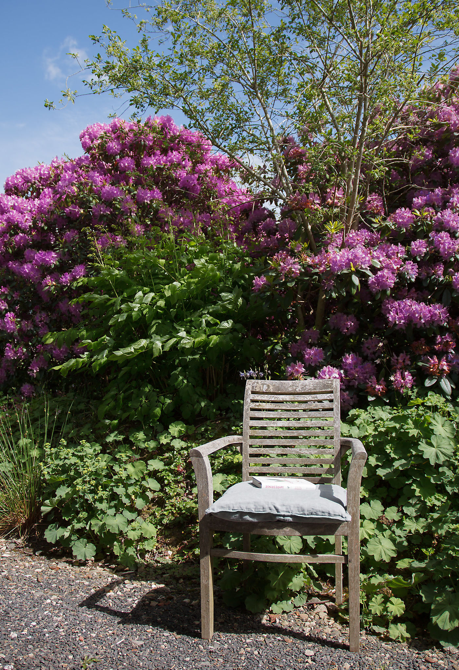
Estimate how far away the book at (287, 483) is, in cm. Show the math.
Opposite edges: (252, 482), (314, 484)
True size ~ 28.9 cm
Apparent size = sqrt((314 - 252)**2 + (484 - 482)**2) = 62 px
Focal length ~ 490 px
Depth = focal length * true size / apparent size = 490 * 28.9 / 62 = 228.4 cm
